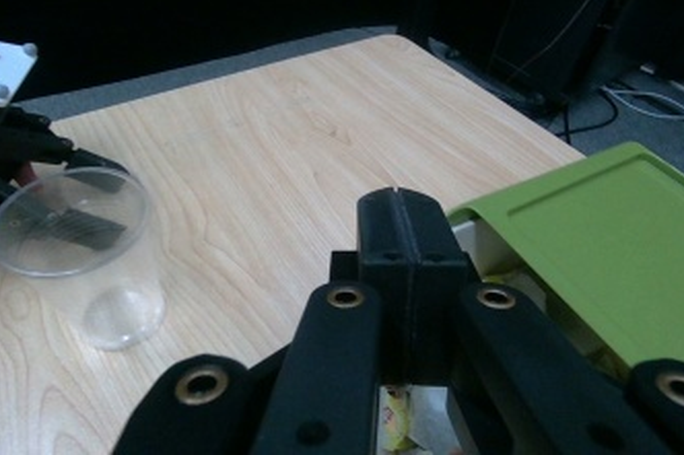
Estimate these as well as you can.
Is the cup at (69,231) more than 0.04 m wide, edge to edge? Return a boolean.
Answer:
true
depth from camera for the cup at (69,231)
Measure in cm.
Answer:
24.4 cm
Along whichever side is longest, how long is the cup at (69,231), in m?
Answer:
0.098 m
